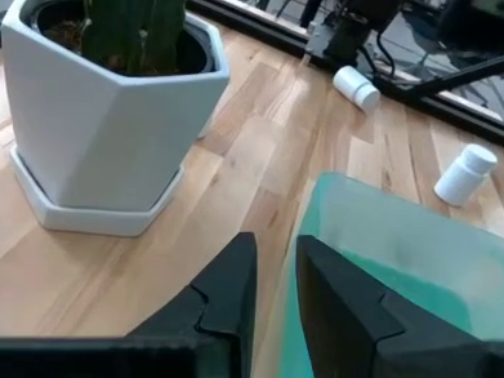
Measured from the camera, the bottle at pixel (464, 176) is 480 millimetres away.
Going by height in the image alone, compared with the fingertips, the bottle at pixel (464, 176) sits higher.
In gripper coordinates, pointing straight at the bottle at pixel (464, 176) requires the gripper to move down.
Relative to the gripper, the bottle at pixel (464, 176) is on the right.
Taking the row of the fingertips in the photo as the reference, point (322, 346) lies below it.
